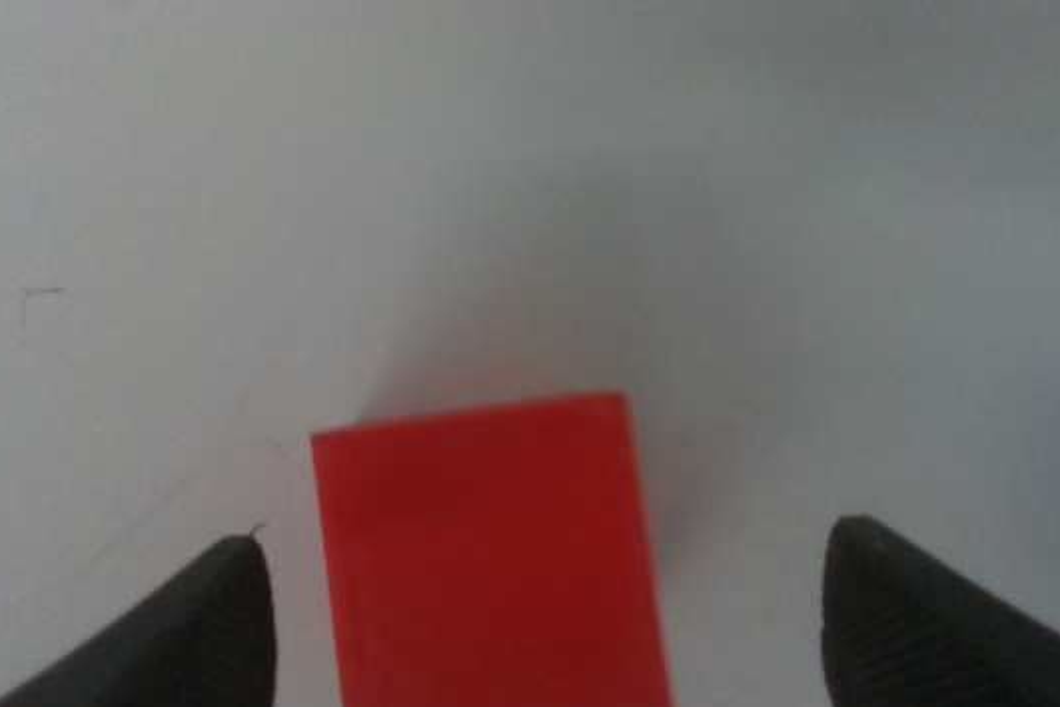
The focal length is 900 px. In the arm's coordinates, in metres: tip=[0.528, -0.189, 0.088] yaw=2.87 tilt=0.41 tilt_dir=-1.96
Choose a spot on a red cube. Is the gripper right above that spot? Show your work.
Red cube: at (486, 550)
Where the gripper would land: (544, 542)
Offset right in the picture ≈ -0.010 m
Offset up in the picture ≈ -0.001 m
Picture right, in the arm's axes = (cos(yaw), sin(yaw)) = (cos(2.87), sin(2.87)) = (-0.963, 0.268)
Picture up, in the arm's axes = (-sin(yaw), cos(yaw)) = (-0.268, -0.963)
Move = offset right · picture right + offset up · picture up = -0.010 · (-0.963, 0.268) + (-0.001) · (-0.268, -0.963) = (0.010, -0.002) m
New position = tip + move = (0.528, -0.189) + (0.010, -0.002) = (0.538, -0.191) m
Distance to move = √(0.010² + (-0.002)²) = 0.010 m
Lined up (within 0.02 m)? 0.010 < 0.02, so yes
